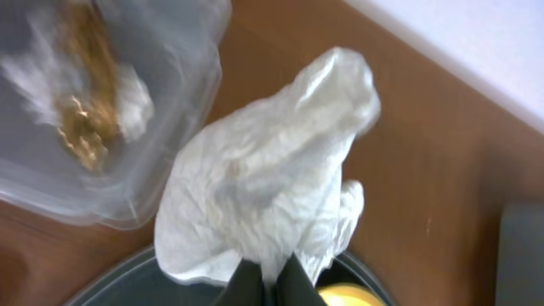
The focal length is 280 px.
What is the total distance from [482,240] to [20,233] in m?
0.484

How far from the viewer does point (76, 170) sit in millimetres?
222

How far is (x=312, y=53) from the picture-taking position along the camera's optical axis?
0.330 meters

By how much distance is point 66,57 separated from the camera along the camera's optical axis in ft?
0.698

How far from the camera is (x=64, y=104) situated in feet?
0.689

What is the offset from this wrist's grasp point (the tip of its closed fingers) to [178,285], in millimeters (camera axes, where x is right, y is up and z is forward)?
(-78, -76, 133)

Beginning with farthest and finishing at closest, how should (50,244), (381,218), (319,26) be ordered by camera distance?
(319,26) → (381,218) → (50,244)

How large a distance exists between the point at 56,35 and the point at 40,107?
0.196ft

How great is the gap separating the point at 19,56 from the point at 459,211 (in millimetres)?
486

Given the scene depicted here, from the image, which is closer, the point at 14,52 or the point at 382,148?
the point at 14,52

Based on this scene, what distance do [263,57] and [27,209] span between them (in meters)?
0.253

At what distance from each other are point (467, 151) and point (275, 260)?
406 millimetres

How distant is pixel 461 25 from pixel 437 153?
181mm

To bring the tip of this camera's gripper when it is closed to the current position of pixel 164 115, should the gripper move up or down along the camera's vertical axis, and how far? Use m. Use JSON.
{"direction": "up", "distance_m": 0.069}

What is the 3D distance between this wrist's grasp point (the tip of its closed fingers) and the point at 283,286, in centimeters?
3.3

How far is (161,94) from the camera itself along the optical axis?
0.254 metres

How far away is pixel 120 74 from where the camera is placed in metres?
0.234

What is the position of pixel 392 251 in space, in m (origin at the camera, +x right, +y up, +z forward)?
(0.133, -0.108, 0.305)

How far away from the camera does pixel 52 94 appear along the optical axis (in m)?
0.208

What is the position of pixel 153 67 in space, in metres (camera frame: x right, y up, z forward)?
(-0.110, 0.080, 0.254)

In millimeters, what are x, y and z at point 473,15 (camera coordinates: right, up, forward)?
(262, 180, 357)

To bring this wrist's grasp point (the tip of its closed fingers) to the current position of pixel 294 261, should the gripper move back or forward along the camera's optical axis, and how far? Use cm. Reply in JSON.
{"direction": "back", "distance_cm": 2.2}

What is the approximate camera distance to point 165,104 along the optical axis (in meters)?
0.255

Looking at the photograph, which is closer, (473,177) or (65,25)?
(65,25)

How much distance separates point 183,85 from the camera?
0.870 ft

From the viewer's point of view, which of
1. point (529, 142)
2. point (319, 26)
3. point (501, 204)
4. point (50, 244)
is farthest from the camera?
point (529, 142)

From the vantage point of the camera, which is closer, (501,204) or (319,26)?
(319,26)
